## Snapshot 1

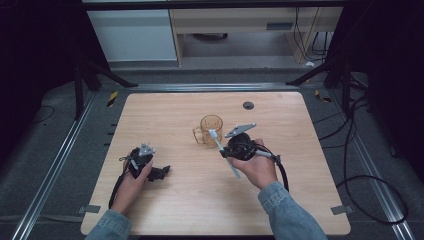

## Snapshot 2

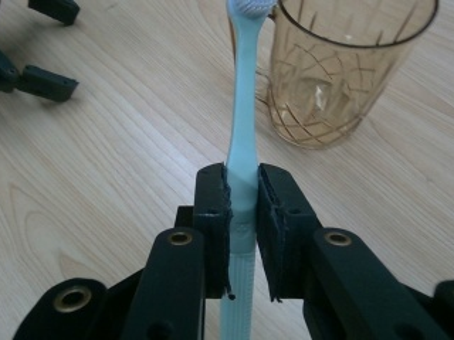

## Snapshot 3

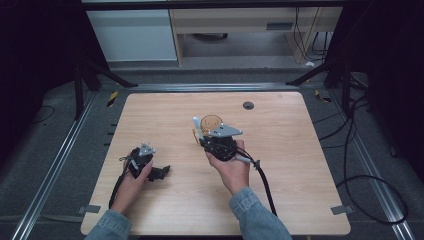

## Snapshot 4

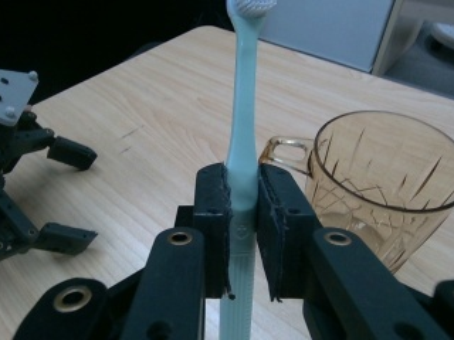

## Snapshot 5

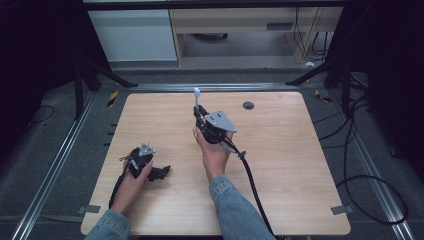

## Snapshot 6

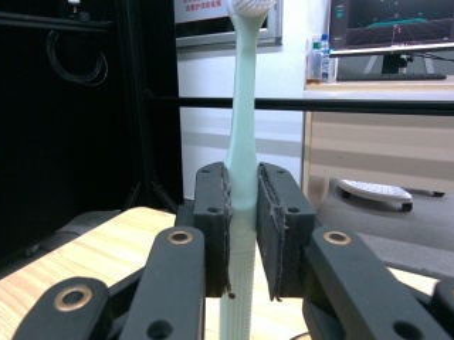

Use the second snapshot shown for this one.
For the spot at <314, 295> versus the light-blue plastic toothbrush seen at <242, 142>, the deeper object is the light-blue plastic toothbrush seen at <242, 142>.
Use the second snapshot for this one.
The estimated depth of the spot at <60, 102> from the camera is 25.3 cm.
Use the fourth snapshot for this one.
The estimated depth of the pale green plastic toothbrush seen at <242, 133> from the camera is 10.3 cm.
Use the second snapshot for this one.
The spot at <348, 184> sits 21.9 cm from the camera.
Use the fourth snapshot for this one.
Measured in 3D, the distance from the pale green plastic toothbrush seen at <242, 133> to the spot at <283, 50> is 41.8 cm.
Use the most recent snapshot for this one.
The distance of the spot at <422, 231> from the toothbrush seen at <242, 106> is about 179.4 cm.
